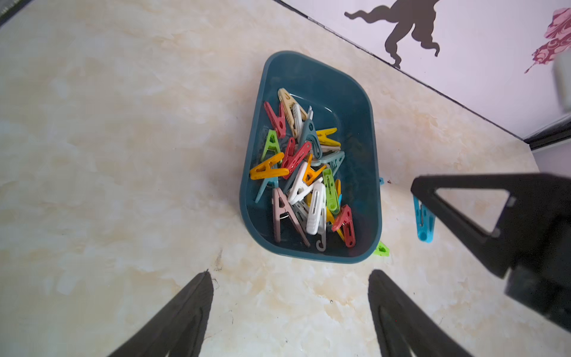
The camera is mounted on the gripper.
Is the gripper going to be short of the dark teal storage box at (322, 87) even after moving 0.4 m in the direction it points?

no

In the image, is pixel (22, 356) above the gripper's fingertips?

no

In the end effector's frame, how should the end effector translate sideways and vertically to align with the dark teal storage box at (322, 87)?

right 5.6 cm, then up 5.8 cm

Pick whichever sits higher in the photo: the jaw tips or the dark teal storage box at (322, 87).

the dark teal storage box at (322, 87)

